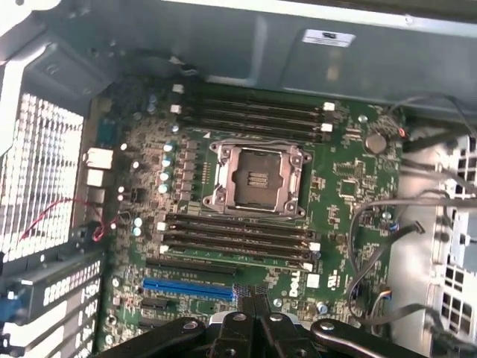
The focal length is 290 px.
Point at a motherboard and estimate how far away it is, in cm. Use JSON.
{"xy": [239, 188], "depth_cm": 29.8}
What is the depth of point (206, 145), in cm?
30.2
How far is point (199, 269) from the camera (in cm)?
28.9
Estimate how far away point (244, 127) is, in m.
0.299
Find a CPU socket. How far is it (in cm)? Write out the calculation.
Location: (257, 174)
Opposite edges: (215, 174), (300, 183)
Size in pixels = sqrt((300 - 215)**2 + (183 - 174)**2) = 85 px
True size ~ 8.5 cm
Distance from the camera = focal length * true size / size in pixels = 290 * 8.5 / 85 = 29.0 cm
